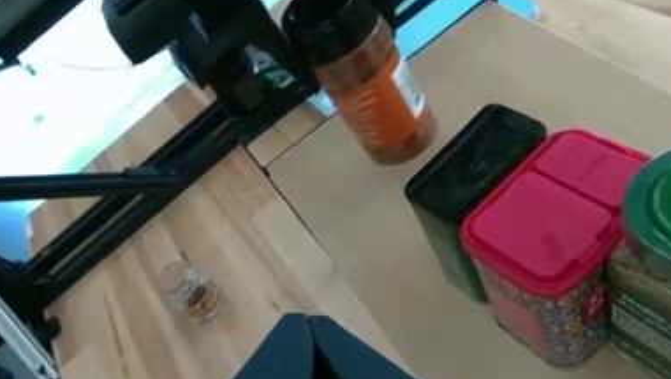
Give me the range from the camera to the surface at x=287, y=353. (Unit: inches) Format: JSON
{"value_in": 3.3}
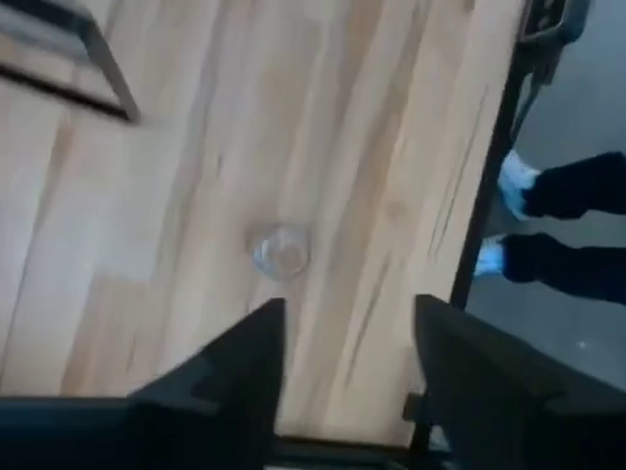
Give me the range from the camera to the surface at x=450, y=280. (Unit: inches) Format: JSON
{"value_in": 16.3}
